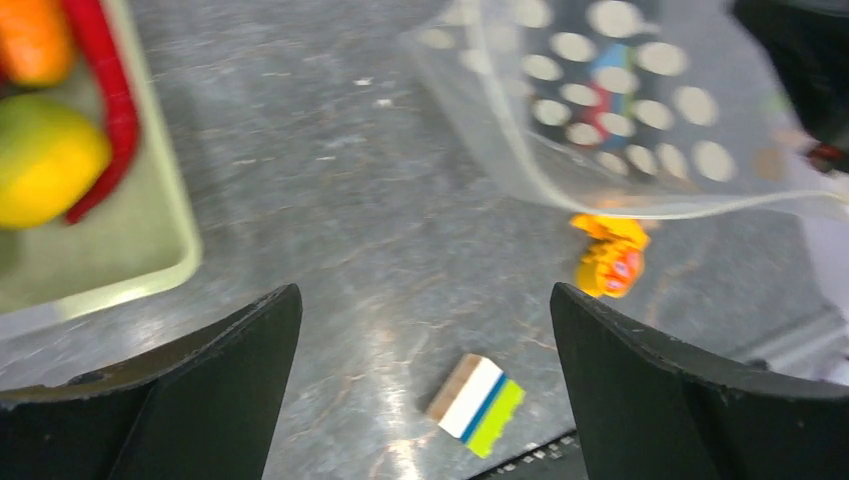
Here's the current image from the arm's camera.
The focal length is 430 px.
In the pointing direction, the distance still to close between the jaws and the red chili seen at (86, 19) is 197mm.
To bring the tool in line with the red chili seen at (86, 19), nudge it left.
